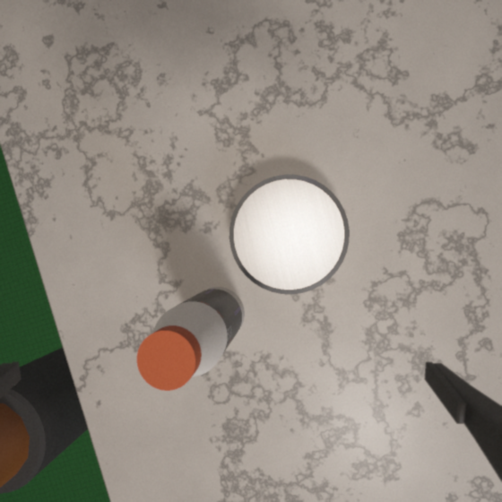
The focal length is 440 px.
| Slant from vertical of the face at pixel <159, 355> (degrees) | 90 degrees |
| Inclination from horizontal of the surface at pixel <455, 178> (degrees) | 0 degrees |
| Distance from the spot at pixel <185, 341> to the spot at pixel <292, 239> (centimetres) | 12.2 cm |
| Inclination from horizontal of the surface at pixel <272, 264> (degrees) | 0 degrees |
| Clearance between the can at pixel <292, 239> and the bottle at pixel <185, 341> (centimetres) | 2.0 cm |
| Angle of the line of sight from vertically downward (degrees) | 7 degrees |
